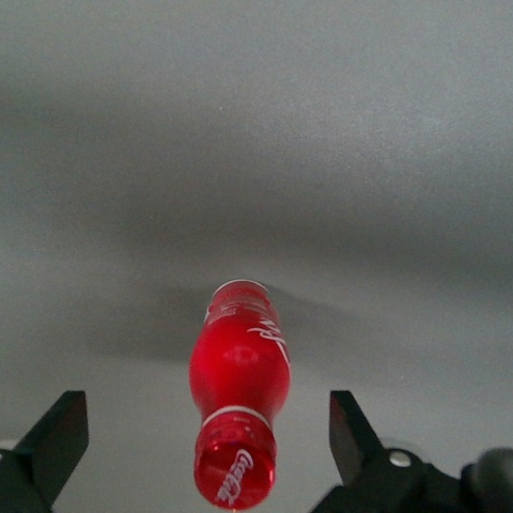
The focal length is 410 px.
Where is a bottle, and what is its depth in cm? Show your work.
Location: (239, 369)
Edges: (193, 397), (288, 392)
Size in pixels = √((288 - 193)² + (397 - 392)²) = 95 px
Actual size ≈ 4.1 cm
Depth = focal length × actual size / size in pixels = 410 × 4.1 / 95 = 17.7 cm
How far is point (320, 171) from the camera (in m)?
0.290
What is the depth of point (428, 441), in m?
0.316
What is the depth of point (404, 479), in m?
0.088
